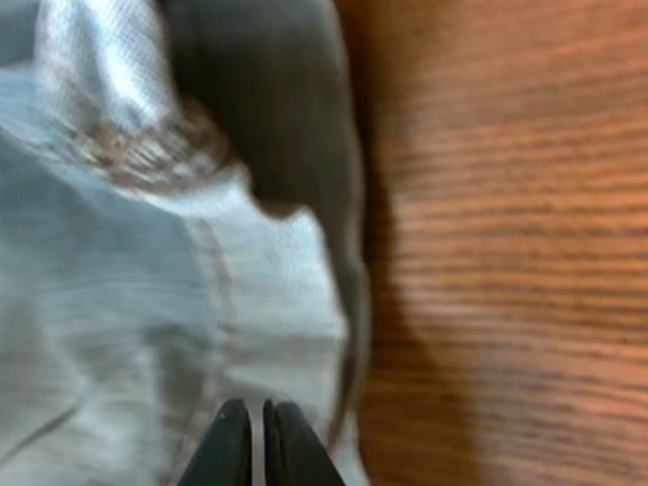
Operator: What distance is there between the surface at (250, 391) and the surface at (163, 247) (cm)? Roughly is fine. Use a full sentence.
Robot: From the surface at (250, 391) to the surface at (163, 247) it is 4 centimetres.
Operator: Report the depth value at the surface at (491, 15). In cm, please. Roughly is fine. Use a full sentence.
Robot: The surface at (491, 15) appears at a camera distance of 9 centimetres.
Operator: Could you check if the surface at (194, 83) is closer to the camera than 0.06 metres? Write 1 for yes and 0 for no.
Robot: 0
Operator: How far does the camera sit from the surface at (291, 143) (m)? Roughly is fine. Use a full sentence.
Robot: The z-distance from the camera to the surface at (291, 143) is 0.11 metres.
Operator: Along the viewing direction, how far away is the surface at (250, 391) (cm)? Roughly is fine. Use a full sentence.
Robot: From where the picture was taken, the surface at (250, 391) is about 12 centimetres away.
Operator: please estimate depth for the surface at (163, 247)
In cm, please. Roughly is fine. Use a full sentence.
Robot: Measured from the camera, the surface at (163, 247) is 13 centimetres away.
